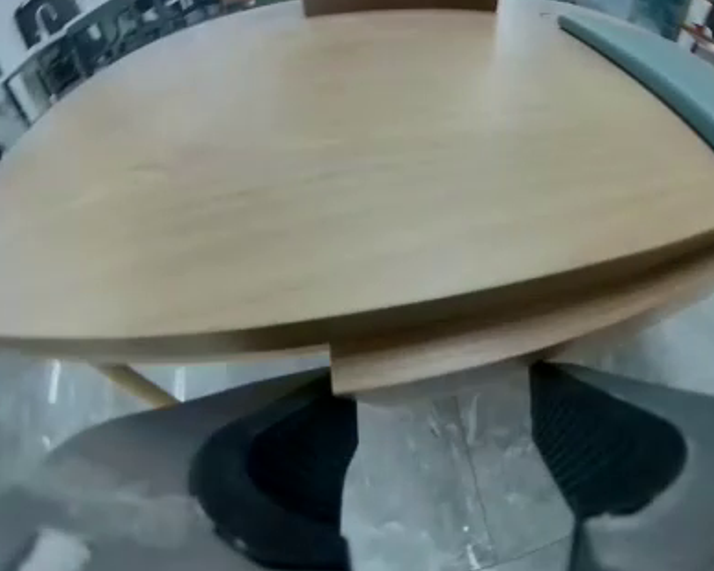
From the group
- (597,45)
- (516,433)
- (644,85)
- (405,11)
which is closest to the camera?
(644,85)

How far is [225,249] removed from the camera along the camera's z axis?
0.210ft

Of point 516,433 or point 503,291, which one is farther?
point 516,433

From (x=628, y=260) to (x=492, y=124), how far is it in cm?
5.9

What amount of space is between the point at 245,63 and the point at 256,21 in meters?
0.18

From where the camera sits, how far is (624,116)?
64 mm

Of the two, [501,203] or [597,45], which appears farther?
[597,45]

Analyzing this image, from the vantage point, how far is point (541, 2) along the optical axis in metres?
0.20

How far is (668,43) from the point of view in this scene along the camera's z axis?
89 millimetres

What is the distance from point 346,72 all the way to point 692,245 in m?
0.15

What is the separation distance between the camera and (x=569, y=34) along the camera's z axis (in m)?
0.12

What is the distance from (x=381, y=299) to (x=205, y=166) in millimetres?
74

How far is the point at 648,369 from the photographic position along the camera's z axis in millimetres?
348

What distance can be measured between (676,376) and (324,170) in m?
0.70

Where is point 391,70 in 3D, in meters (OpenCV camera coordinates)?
(0.010, -0.093, 0.100)

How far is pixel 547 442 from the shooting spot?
73 mm

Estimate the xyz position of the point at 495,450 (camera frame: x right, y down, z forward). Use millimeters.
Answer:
(197, 268, 381)

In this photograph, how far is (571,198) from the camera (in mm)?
52

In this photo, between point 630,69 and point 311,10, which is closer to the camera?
point 630,69

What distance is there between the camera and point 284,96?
0.10 meters

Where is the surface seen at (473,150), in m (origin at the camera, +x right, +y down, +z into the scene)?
(0.031, -0.037, 0.066)

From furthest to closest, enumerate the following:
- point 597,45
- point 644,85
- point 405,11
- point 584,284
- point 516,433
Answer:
1. point 516,433
2. point 405,11
3. point 597,45
4. point 644,85
5. point 584,284

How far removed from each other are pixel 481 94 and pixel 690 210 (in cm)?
8.4
